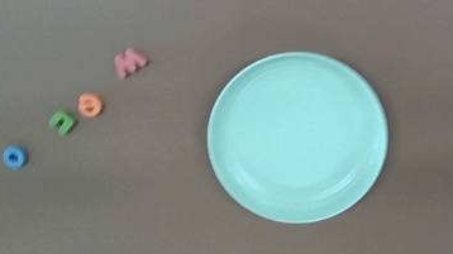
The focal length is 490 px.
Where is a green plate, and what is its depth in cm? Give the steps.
Location: (297, 138)
Edge pixels: (206, 137), (389, 137)
Size in pixels = 389 − 206 = 183 px
Physical size ≈ 20.1 cm
Depth = focal length × physical size / size in pixels = 490 × 20.1 / 183 = 53.8 cm
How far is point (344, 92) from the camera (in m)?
0.55
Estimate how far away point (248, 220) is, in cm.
59.1
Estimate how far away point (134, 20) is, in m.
0.54
